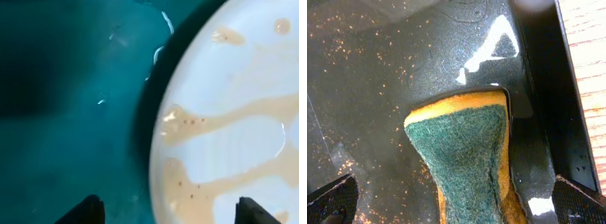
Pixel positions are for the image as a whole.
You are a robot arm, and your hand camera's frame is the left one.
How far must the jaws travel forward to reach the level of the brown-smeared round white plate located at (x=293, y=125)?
0.075 m
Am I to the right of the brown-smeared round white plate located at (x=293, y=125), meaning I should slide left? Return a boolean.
false
